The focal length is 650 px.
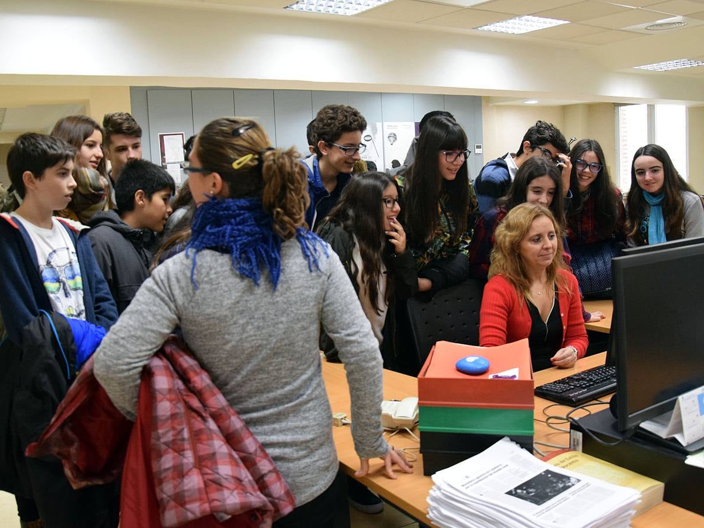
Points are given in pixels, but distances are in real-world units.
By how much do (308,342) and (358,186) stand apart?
1.23 meters

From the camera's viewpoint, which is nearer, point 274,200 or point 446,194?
point 274,200

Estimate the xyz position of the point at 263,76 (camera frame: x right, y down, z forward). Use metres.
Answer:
(-0.67, -1.43, 4.93)

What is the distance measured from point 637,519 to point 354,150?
1.78 metres

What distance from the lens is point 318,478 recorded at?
135cm

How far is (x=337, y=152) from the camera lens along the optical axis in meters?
2.62

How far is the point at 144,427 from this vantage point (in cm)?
121

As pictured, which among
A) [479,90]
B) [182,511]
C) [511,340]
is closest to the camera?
[182,511]

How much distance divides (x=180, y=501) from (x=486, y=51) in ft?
19.5

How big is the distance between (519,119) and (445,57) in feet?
16.7

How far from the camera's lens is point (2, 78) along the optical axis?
14.0ft

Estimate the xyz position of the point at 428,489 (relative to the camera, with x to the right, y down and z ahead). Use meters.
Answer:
(0.17, 0.50, 1.43)

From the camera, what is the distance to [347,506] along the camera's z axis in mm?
1526

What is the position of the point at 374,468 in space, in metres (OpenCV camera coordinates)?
(0.05, 0.48, 1.53)

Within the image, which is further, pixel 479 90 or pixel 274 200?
pixel 479 90

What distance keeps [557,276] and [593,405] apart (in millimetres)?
696

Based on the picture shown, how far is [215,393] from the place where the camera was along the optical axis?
1231 millimetres

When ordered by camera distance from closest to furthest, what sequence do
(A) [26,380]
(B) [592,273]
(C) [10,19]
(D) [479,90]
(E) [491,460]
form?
(E) [491,460], (A) [26,380], (B) [592,273], (C) [10,19], (D) [479,90]

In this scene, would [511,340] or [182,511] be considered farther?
[511,340]

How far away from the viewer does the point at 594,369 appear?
2.08m

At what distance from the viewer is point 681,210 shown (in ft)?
10.9

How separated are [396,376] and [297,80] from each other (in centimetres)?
349

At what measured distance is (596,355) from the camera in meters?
2.38
